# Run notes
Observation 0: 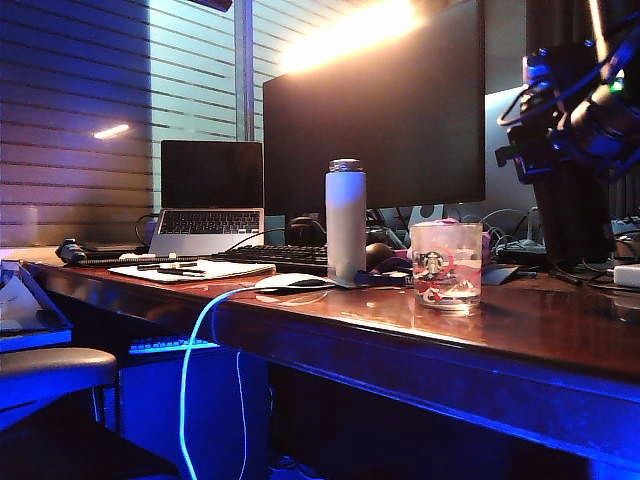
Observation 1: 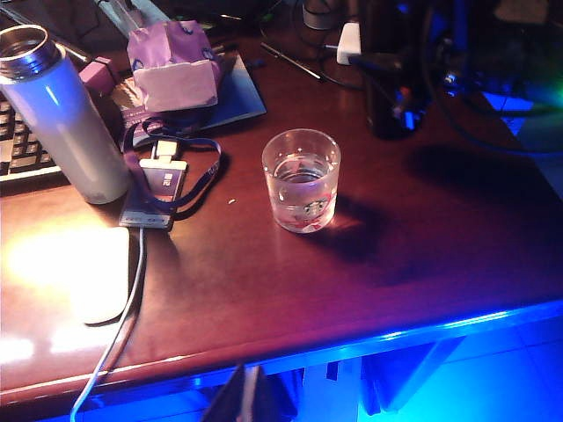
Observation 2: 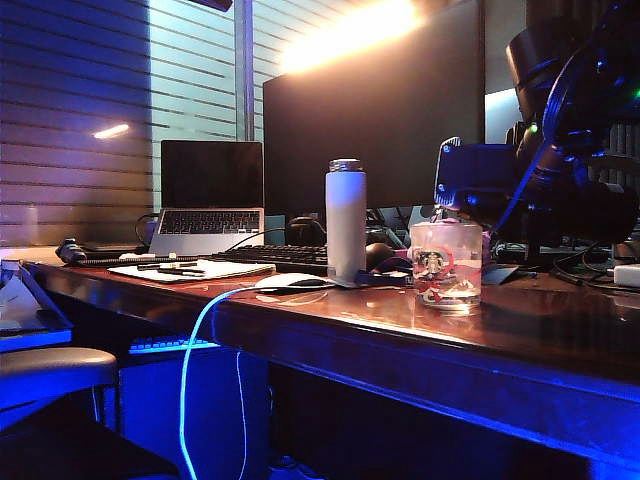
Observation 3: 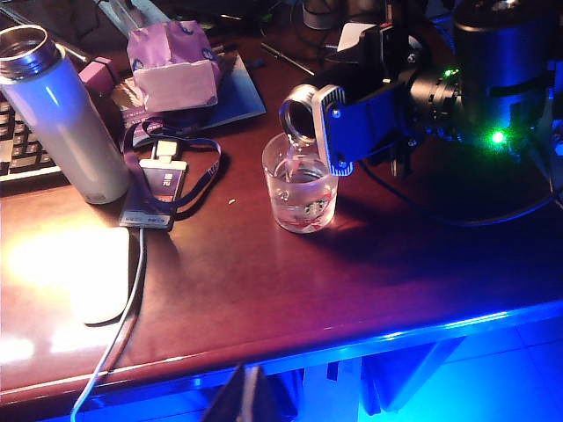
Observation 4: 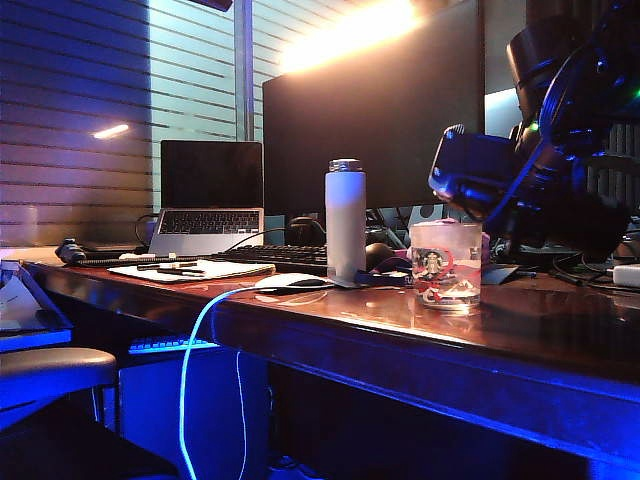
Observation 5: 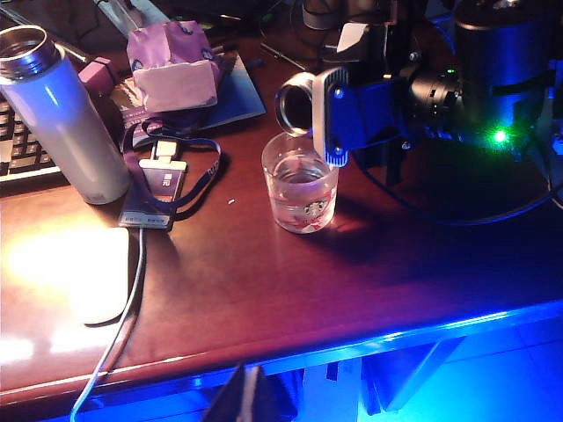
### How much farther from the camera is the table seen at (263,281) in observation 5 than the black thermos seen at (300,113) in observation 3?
58 mm

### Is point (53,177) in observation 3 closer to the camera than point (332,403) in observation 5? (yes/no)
yes

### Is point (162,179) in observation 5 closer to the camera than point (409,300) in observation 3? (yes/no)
no

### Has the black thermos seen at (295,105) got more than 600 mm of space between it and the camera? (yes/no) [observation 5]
no

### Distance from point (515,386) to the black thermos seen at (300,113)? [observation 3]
~1114 mm

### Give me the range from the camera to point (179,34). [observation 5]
~539 mm

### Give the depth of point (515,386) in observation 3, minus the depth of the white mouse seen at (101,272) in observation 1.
675 mm

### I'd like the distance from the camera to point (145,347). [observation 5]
~383 mm

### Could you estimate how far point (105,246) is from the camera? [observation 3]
~442 mm

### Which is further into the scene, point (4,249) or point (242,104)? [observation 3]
point (242,104)

